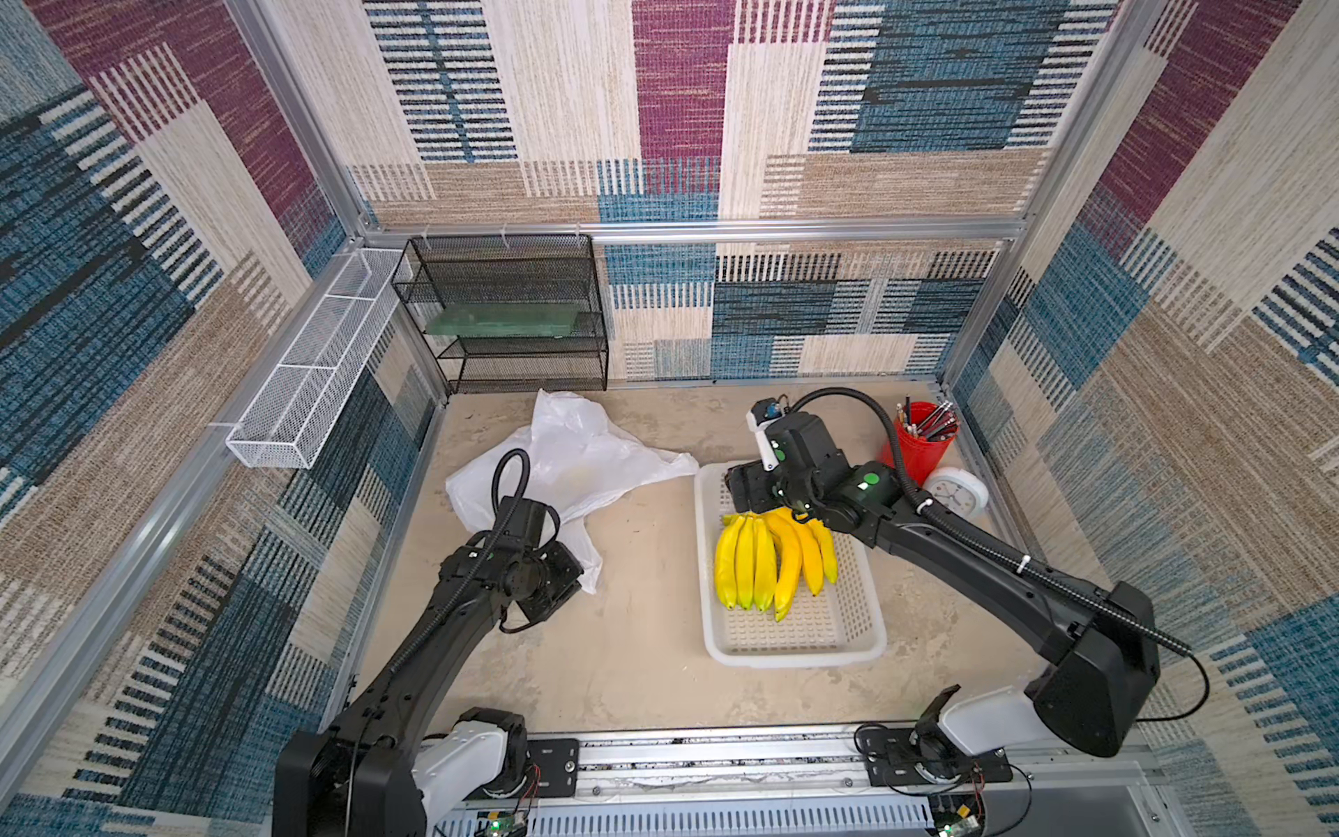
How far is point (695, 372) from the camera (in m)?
1.260
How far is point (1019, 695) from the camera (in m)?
0.513
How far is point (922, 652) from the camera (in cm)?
85.0
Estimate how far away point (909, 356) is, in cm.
123.9
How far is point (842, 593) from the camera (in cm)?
87.6
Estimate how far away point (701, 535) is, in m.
0.871
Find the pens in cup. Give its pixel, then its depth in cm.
(943, 423), 96.5 cm
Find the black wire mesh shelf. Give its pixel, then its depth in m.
(503, 313), 1.077 m
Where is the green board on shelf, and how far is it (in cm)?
(545, 321), 108.9 cm
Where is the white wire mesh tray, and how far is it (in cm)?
(333, 370), 72.1 cm
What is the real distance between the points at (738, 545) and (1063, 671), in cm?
52.2
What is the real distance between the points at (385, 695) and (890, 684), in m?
0.711
